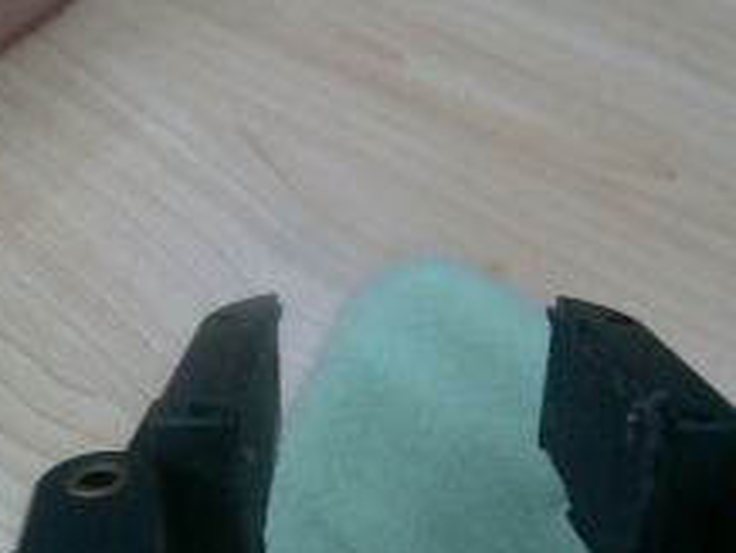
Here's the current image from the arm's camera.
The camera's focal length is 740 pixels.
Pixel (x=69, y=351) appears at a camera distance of 19.8 cm.
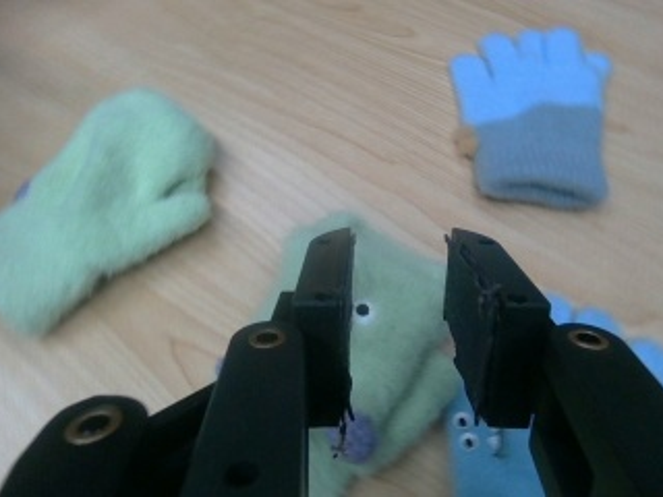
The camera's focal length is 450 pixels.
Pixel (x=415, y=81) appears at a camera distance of 25.3 cm.
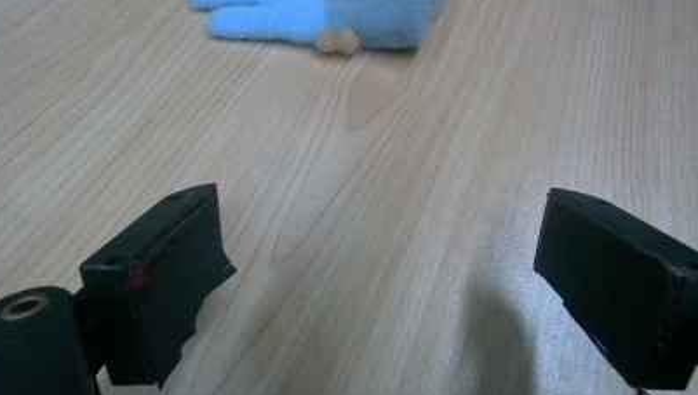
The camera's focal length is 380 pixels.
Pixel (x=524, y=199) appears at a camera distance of 12.6 cm.
